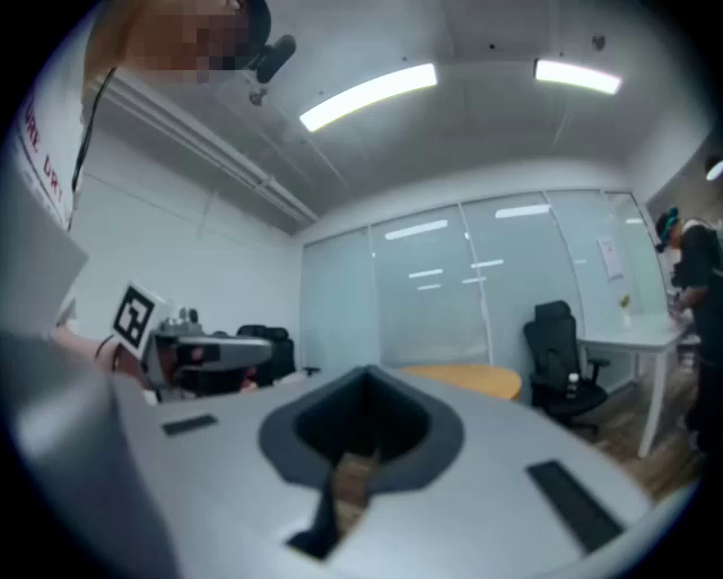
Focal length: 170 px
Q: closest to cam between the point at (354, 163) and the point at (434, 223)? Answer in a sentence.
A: The closer one is the point at (434, 223).
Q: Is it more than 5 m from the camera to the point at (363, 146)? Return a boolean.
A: false
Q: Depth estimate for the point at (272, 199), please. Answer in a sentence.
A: It's 1.87 m away.
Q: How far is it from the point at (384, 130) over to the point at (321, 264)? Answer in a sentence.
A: It comes to 2.10 m.
